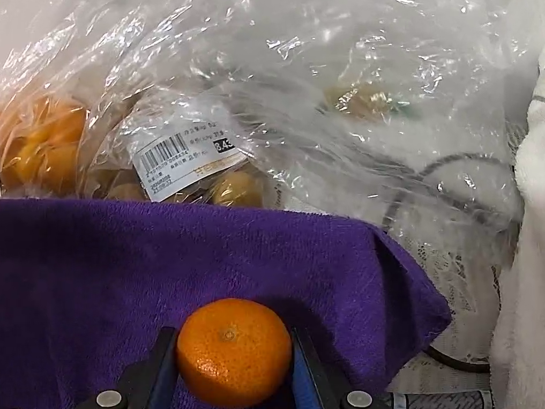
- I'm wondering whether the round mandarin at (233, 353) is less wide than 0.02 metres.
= Nope.
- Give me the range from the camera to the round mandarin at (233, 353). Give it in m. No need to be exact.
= 0.10
